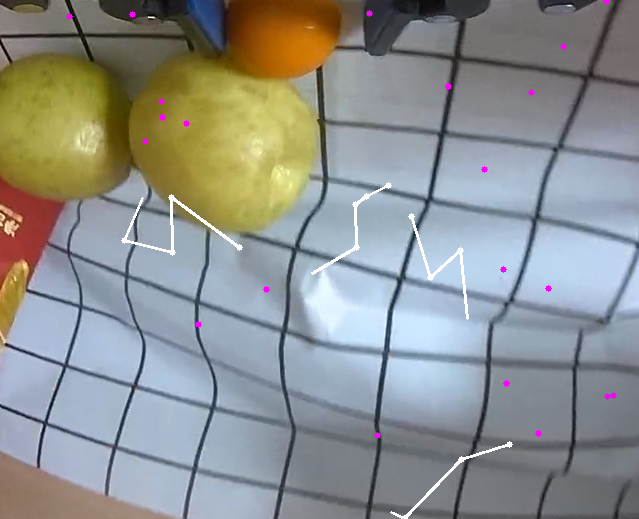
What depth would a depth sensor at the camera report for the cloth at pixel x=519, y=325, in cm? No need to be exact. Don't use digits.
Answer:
Twenty-three centimetres
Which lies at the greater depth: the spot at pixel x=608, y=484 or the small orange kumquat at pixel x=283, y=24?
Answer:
The spot at pixel x=608, y=484
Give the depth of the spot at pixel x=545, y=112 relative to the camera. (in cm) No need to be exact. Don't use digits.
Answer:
Eighteen centimetres
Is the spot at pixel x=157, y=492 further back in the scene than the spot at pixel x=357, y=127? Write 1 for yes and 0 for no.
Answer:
1
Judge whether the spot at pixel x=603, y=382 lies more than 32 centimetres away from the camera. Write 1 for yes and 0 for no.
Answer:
0
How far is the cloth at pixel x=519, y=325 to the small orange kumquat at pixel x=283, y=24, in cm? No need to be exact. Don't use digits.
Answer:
Seventeen centimetres
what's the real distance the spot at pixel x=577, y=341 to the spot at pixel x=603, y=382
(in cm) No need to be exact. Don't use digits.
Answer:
Three centimetres
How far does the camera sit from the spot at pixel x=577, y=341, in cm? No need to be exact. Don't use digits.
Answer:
Twenty-three centimetres
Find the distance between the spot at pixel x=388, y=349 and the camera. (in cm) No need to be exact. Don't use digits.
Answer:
Twenty-three centimetres
